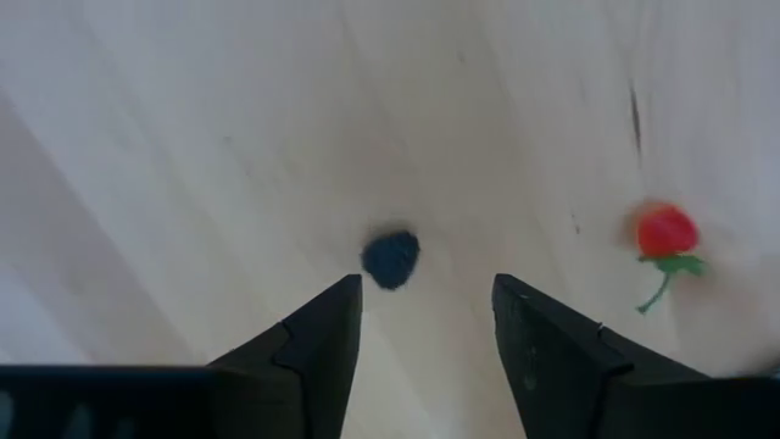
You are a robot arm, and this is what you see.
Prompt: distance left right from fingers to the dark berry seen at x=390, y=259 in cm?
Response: 1.2 cm to the left

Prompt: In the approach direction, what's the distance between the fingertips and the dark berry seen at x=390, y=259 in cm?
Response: Roughly 7.8 cm

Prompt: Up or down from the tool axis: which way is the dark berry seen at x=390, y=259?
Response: Down

